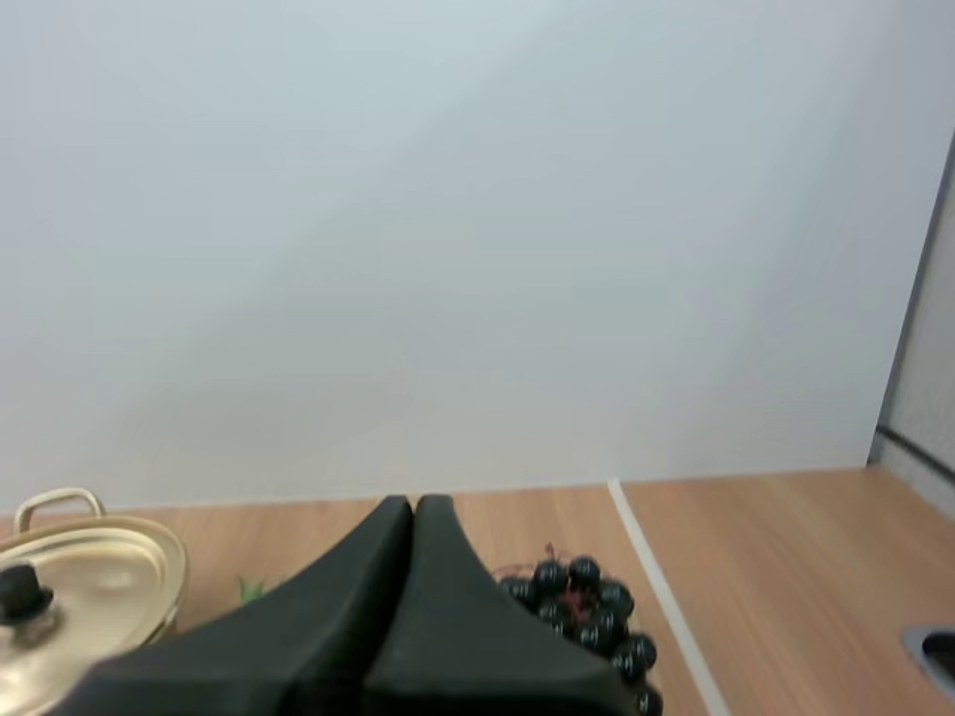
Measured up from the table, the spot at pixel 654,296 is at 0.183 metres.
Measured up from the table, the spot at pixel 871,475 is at 0.000 metres.
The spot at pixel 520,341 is 0.149 metres above the table.
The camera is 0.322 metres above the table.
